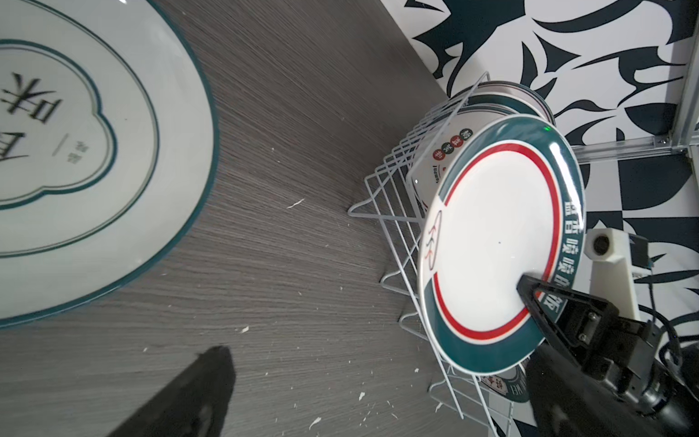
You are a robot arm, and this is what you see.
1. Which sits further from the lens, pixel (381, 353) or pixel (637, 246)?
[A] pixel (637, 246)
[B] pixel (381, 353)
[B]
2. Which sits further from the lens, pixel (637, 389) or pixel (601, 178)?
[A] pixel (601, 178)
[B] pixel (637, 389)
[A]
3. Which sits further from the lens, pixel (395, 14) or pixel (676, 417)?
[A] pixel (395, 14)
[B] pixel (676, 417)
[A]
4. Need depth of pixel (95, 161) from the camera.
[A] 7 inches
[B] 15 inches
[A]
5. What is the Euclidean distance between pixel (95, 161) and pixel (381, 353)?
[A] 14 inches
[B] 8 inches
[A]
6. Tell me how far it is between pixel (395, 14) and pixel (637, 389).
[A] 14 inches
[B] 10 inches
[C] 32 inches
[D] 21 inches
[D]
